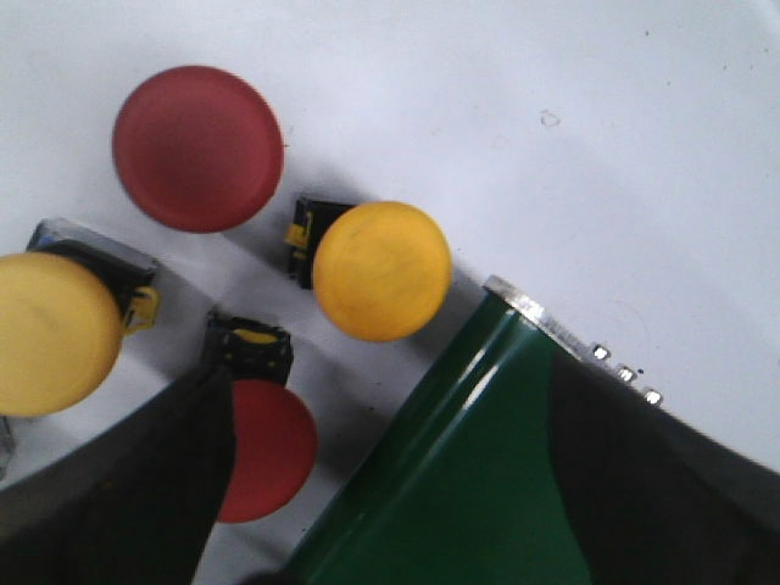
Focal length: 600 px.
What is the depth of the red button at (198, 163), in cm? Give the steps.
Actual size: about 3.8 cm
Edge pixels: (198, 66), (198, 232)
Apparent size = 232 - 66 = 166 px
Depth = focal length * actual size / apparent size = 600 * 3.8 / 166 = 13.7 cm
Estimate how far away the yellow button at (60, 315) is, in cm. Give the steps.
Actual size: about 3.6 cm
Edge pixels: (60, 257), (60, 408)
Apparent size = 408 - 257 = 151 px
Depth = focal length * actual size / apparent size = 600 * 3.6 / 151 = 14.3 cm
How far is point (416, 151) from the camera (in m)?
0.232
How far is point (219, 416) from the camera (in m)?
0.107
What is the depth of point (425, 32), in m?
0.225
